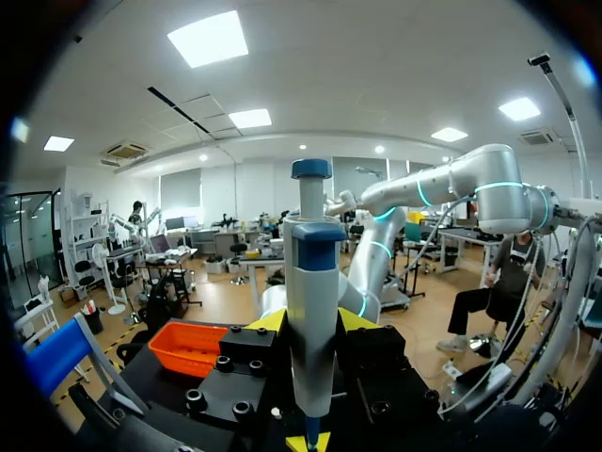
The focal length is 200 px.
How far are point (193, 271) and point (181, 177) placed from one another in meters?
2.954

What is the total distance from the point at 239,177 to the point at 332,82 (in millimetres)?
3576

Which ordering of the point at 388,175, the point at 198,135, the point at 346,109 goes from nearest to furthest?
1. the point at 346,109
2. the point at 198,135
3. the point at 388,175

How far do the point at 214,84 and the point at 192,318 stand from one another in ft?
8.778

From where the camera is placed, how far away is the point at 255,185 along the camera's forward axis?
4774mm

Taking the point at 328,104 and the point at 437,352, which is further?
the point at 328,104

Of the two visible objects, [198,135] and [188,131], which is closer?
[188,131]

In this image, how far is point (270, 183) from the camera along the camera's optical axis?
188.55 inches

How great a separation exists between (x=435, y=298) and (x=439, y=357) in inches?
46.21

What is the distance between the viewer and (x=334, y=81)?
5.839ft

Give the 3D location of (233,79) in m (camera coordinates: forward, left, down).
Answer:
(1.546, 0.828, -1.686)

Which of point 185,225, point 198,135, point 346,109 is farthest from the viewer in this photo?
point 185,225

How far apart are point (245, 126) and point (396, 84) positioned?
2404 millimetres

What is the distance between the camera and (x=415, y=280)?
88.75 inches

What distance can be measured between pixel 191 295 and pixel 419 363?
294.8 centimetres

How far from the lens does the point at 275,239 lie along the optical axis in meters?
2.100

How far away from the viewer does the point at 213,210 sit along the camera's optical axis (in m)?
4.777

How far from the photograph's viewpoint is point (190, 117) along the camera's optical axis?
2.136 meters

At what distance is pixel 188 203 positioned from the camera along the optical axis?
15.423 feet

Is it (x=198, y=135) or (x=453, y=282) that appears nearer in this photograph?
(x=453, y=282)

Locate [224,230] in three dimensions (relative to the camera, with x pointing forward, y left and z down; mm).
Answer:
(4104, 1888, -119)

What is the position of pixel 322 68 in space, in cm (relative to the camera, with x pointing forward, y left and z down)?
(152.2, -12.1, -172.8)

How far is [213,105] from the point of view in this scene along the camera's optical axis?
6.618ft
